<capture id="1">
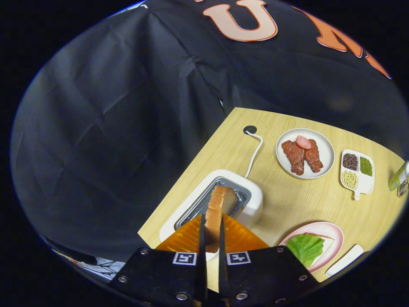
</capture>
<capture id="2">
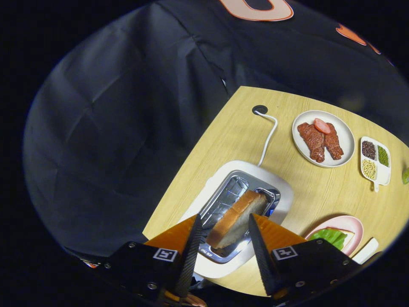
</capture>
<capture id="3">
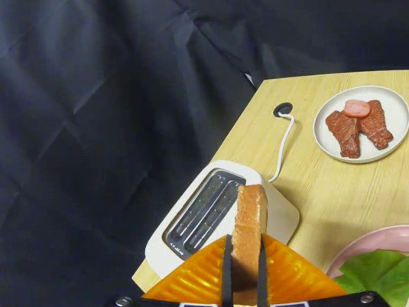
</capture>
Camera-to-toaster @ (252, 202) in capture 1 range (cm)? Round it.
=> 20
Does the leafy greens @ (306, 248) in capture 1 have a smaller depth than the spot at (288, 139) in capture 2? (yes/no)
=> Yes
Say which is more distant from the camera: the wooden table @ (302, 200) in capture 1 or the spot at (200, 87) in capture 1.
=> spot at (200, 87) in capture 1
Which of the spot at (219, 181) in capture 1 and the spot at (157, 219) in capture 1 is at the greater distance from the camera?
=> spot at (157, 219) in capture 1
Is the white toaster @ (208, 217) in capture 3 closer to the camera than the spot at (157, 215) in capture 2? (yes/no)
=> Yes
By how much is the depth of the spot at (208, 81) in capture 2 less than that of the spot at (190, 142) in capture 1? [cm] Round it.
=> 23
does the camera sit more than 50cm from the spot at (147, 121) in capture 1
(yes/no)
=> Yes
